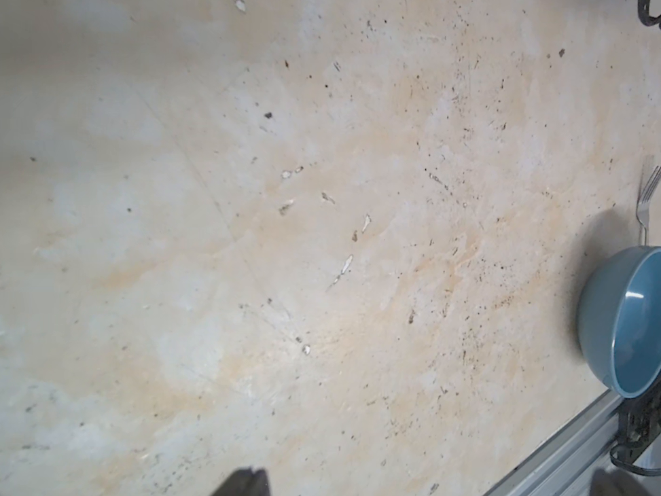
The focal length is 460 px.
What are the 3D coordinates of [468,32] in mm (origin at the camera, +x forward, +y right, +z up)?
(238, 77, 111)

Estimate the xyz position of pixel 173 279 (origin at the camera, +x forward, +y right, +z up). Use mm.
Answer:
(193, -59, -11)

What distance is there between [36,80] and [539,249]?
28.4 centimetres

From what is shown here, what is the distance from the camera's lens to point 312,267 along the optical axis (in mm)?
221

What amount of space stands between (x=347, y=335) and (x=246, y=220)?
78 millimetres

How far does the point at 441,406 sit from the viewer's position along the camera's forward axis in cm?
28.3

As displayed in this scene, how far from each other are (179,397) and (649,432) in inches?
18.29

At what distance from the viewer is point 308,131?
8.14 inches

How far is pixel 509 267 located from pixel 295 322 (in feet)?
0.500

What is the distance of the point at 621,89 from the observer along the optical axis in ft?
1.050

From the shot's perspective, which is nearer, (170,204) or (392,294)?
(170,204)

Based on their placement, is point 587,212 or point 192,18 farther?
point 587,212

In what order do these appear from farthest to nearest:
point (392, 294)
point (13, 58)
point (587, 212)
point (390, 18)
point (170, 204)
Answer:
point (587, 212)
point (392, 294)
point (390, 18)
point (170, 204)
point (13, 58)

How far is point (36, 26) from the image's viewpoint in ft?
0.520

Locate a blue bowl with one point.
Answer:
[632, 321]

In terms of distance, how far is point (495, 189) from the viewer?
0.889 feet

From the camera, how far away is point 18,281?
0.171 metres

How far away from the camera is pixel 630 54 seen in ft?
1.044
